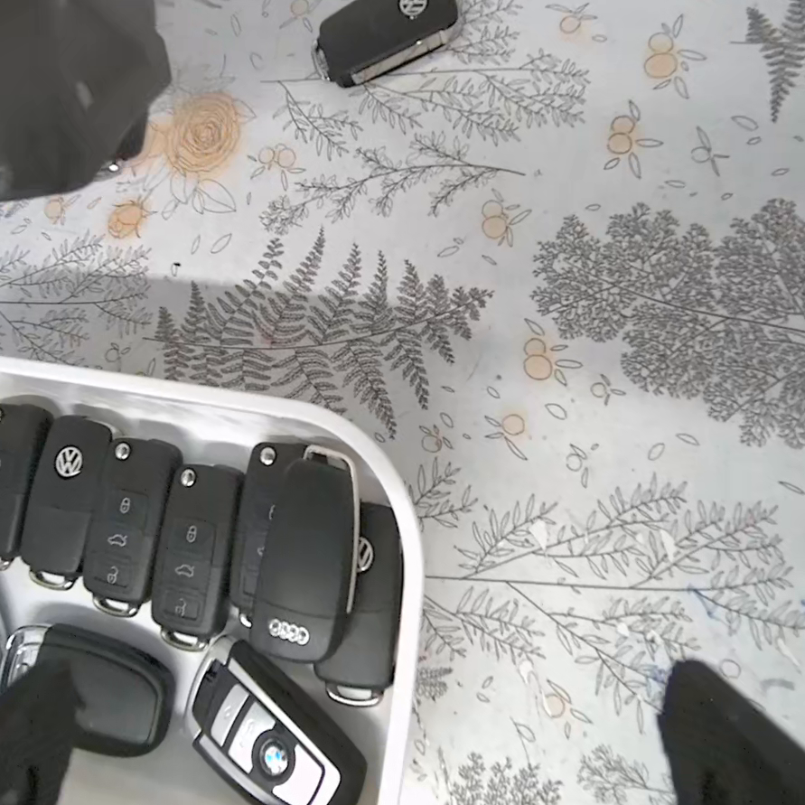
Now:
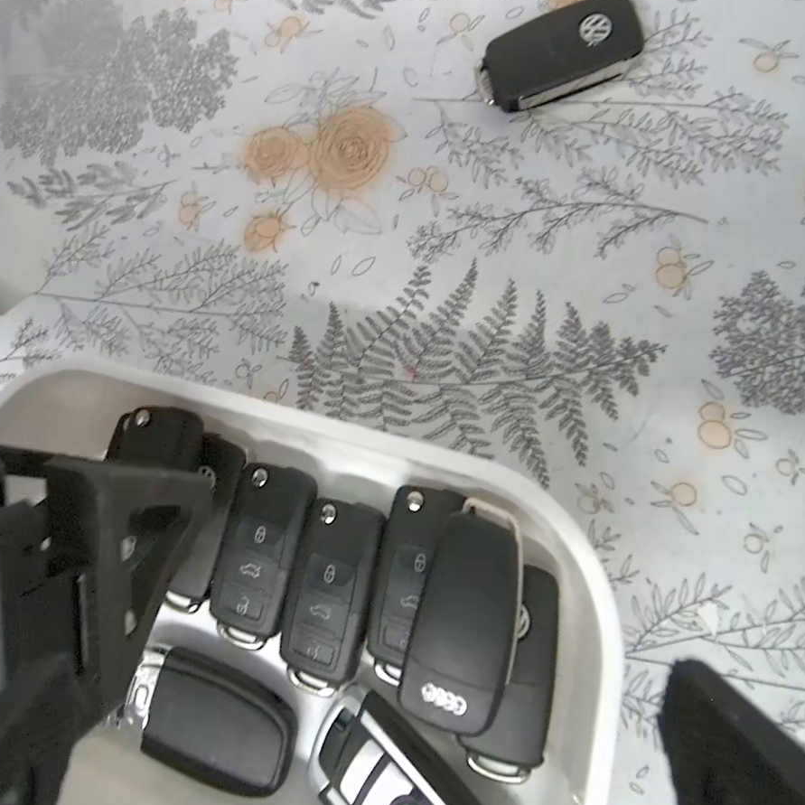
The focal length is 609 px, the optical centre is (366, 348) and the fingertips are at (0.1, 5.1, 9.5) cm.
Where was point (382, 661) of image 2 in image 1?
[243, 609]
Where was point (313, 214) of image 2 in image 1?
[173, 198]
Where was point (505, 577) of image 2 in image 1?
[341, 514]
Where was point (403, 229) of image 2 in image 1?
[255, 205]
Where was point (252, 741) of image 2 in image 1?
[128, 703]
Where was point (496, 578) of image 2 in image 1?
[332, 515]
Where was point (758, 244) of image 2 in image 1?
[569, 190]
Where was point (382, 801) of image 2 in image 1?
[248, 739]
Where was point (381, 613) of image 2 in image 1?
[240, 563]
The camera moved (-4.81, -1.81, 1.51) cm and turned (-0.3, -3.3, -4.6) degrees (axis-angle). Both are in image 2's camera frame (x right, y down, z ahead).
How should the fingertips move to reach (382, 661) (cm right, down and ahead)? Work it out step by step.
Same point in image 1: (243, 609)
Lens distortion: small
With the camera's turn undone = (243, 609) rotated by (0.3, 3.3, 4.6) degrees = (259, 593)
Shift in x = 259 - 382 = -123 px
Pixels from centre = 259 - 366 = -107 px
Depth = (focal length * move right - pixels from centre * move ahead) / shift = (609 * (-4.81) - (-107) * 1.51) / (-123) = (-2929.29 - (-161.57)) / (-123) = -2767.72 / (-123) = 22.5 cm
Right of the camera ~ 0.6 cm
Down from the camera ~ 10.8 cm
Offset = (right, down, depth) - fingertips = (0.6, 10.8, 22.5) - (0.1, 5.1, 9.5) = (0.5, 5.7, 13.0) cm
Would the fingertips close on that exact spot? no
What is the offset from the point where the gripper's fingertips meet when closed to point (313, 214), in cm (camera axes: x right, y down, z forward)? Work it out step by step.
Same point in image 1: (173, 198)
Lens distortion: small
With the camera's turn undone = (173, 198) rotated by (0.3, 3.3, 4.6) degrees = (223, 184)
Shift in x = 223 - 313 = -90 px
Pixels from centre = 223 - 366 = -143 px
Depth = (focal length * move right - pixels from centre * move ahead) / shift = (609 * (-4.81) - (-143) * 1.51) / (-90) = (-2929.29 - (-215.93)) / (-90) = -2713.36 / (-90) = 30.1 cm
Right of the camera ~ -2.6 cm
Down from the camera ~ -6.2 cm
Offset = (right, down, depth) - fingertips = (-2.6, -6.2, 30.1) - (0.1, 5.1, 9.5) = (-2.7, -11.3, 20.6) cm
Would the fingertips close on that exact spot? no
